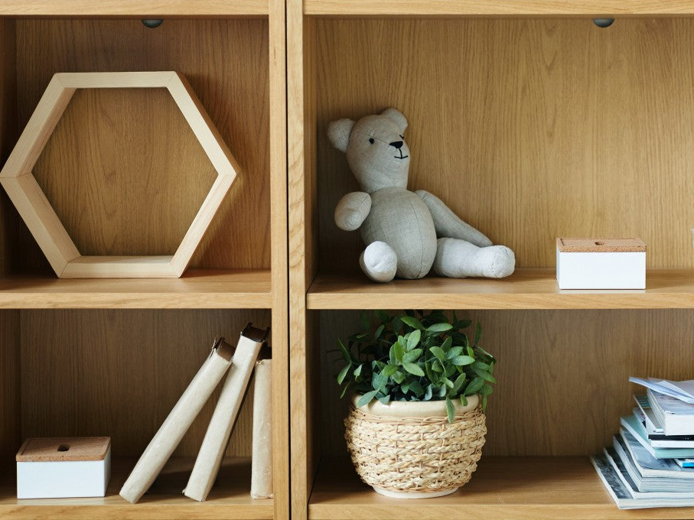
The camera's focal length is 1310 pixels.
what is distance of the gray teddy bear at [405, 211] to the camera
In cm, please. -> 145.0
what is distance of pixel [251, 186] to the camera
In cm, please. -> 152.8
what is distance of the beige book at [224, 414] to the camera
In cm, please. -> 139.3
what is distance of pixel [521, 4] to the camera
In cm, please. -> 133.7
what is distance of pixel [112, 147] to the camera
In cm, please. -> 152.6
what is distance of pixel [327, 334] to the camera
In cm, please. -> 153.2
